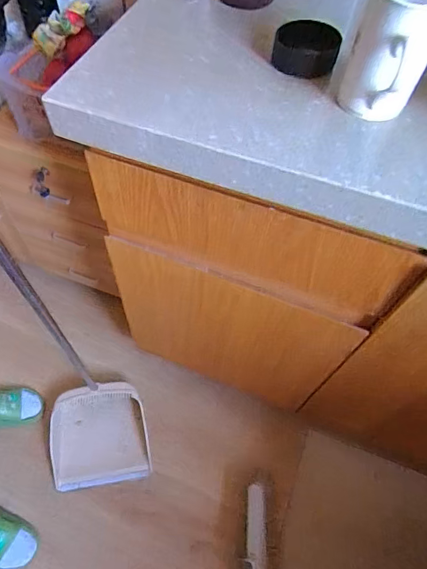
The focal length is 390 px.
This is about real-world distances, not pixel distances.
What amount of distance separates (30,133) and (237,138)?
1.830 ft

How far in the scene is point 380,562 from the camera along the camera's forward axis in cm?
92.3

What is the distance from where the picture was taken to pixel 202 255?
610mm

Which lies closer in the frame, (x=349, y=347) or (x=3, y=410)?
(x=349, y=347)

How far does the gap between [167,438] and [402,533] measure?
60.2 centimetres

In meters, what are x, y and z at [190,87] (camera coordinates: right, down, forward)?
(-0.028, -0.226, 0.462)

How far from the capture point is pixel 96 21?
745mm

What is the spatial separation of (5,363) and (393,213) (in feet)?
3.664

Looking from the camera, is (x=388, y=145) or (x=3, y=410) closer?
(x=388, y=145)

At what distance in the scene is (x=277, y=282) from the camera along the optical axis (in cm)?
59.4

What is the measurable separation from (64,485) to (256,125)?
36.72 inches

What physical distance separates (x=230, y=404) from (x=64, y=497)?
47.8cm

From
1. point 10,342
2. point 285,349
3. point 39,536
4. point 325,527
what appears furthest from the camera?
point 10,342

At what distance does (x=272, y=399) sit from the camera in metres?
1.028

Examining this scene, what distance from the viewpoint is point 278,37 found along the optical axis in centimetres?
48.1

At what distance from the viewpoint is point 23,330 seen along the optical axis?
45.76 inches

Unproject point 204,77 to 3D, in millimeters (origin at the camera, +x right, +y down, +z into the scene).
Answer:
(-12, -242, 472)

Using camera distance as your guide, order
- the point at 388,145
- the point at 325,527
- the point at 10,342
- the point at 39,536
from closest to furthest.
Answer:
the point at 388,145, the point at 39,536, the point at 325,527, the point at 10,342

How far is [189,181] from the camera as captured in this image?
496 millimetres

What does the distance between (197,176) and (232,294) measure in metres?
0.264

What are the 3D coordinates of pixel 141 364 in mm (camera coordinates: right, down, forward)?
(-209, 233, 1110)

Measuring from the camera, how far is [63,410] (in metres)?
0.979
